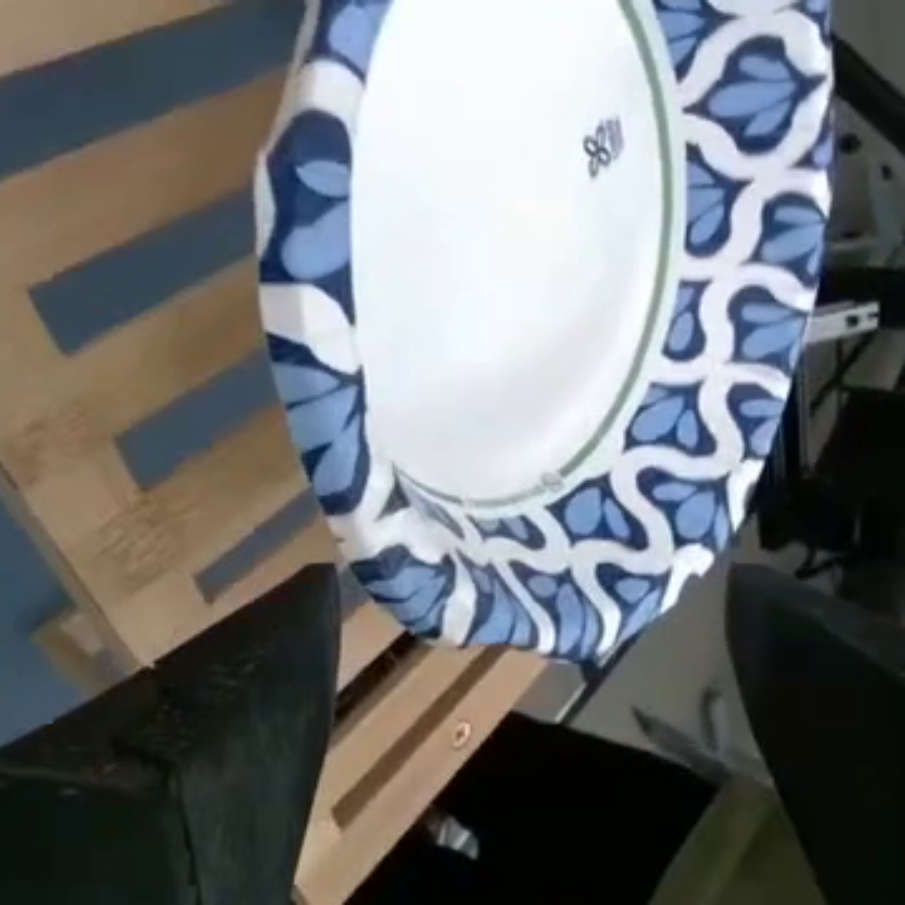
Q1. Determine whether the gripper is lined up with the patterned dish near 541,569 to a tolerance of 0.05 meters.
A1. yes

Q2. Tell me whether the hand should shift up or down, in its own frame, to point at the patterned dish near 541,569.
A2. down

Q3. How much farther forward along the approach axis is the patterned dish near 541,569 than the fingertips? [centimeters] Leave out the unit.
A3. 6.7

